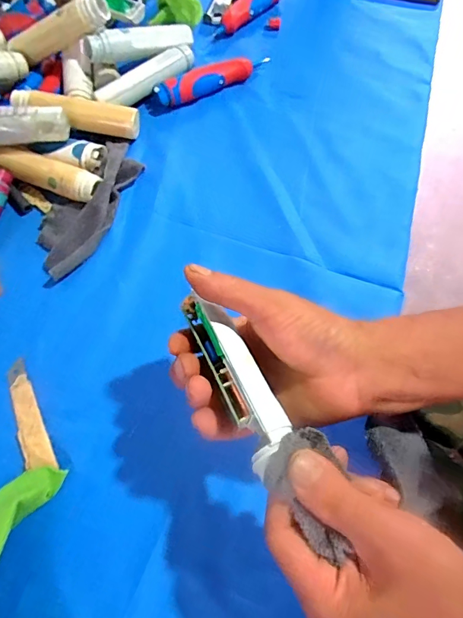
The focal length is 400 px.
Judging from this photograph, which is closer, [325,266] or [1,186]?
[325,266]

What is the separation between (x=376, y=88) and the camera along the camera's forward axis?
1.592 ft

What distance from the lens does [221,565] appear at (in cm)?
29.8

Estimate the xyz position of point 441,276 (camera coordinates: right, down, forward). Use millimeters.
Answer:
(558, -87, 1057)

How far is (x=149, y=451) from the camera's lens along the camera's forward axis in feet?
1.106

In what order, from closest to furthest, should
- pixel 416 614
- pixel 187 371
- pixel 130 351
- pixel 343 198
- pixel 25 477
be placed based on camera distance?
pixel 416 614
pixel 187 371
pixel 25 477
pixel 130 351
pixel 343 198

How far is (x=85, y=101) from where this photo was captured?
0.460 m

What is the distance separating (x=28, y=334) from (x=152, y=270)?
0.443 ft

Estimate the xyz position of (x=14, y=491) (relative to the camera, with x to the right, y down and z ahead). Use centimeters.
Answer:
(-17.0, 14.3, 31.2)

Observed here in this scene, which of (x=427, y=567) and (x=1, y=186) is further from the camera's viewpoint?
(x=1, y=186)

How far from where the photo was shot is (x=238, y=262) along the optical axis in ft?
1.350

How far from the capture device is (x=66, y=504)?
1.058 feet

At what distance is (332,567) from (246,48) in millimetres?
574

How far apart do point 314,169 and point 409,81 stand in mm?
175

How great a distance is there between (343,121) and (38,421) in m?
0.457

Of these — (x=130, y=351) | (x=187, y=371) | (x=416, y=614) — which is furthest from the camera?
(x=130, y=351)

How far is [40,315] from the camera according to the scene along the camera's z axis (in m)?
0.393

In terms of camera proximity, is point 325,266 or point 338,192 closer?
point 325,266

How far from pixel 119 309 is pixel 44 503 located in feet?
0.585

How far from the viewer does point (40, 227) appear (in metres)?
0.437

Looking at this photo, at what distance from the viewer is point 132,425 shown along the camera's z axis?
348 mm

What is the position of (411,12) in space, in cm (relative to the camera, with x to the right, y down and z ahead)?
(24.1, -39.6, 53.4)

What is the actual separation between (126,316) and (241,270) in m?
0.126
